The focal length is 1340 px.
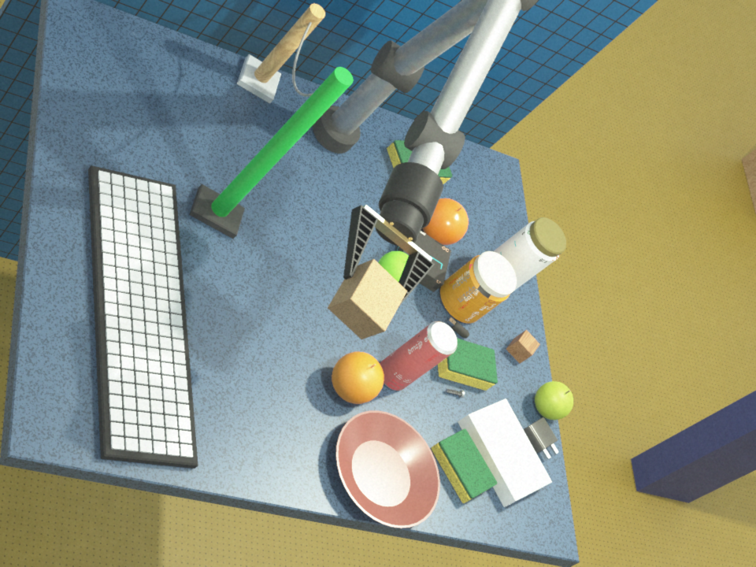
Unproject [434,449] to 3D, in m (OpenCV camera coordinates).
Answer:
(0.083, 0.245, 1.971)

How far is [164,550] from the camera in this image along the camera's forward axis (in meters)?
2.649

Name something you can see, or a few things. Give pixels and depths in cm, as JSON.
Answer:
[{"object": "can", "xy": [418, 355], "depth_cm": 191.8}]

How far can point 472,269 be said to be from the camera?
208.8 cm

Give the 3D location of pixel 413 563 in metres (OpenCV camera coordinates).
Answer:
(0.078, 0.626, 2.988)

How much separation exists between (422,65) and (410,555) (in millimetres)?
1368

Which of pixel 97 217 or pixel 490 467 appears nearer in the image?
pixel 97 217

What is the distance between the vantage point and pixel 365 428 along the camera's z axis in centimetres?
190.8

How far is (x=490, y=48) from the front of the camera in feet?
5.836

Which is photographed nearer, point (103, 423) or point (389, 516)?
point (103, 423)

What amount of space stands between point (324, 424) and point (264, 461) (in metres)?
0.123

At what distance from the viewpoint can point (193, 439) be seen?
173.2 cm

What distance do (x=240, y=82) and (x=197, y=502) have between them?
1010mm

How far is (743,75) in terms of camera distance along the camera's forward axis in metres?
4.957

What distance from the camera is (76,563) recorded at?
8.305ft

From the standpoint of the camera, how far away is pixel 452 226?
215.0cm

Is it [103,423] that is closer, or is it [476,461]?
[103,423]

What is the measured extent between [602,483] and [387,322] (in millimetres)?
1949
